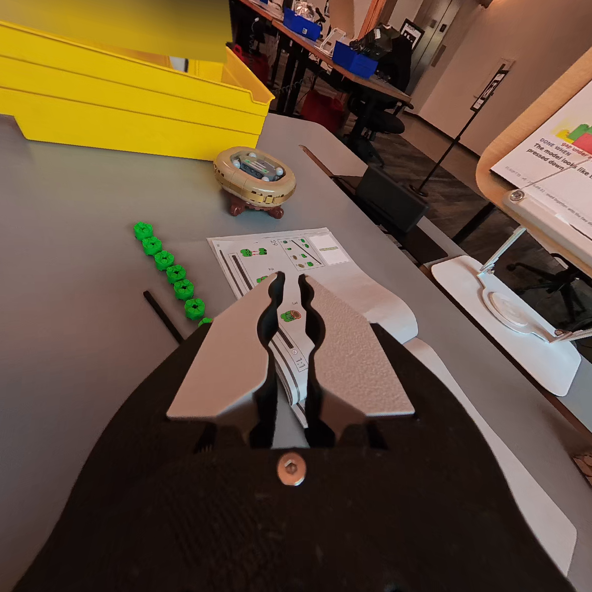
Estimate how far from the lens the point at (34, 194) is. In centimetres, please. Roughly 23.5 centimetres from the viewpoint.
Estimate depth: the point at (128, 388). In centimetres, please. Depth: 16.5 centimetres.
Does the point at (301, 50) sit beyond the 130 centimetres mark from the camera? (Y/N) Y
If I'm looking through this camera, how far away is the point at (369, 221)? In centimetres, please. Somewhere near 43.2 centimetres.
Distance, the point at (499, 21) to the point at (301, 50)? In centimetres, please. I get 590.0 centimetres.
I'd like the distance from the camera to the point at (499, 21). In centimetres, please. 495.1 centimetres from the camera.
